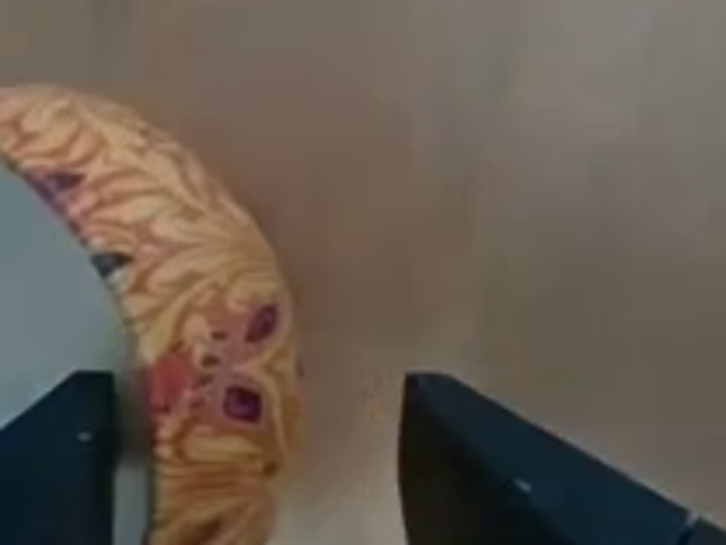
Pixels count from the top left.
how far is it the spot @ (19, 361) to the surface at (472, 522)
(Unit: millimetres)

~45 millimeters.

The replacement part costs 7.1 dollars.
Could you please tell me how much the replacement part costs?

The replacement part costs 7.1 dollars.

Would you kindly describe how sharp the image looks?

The image looks soft and somewhat blurry.

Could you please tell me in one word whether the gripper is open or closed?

Open

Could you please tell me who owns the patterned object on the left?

I can't tell from the photo.

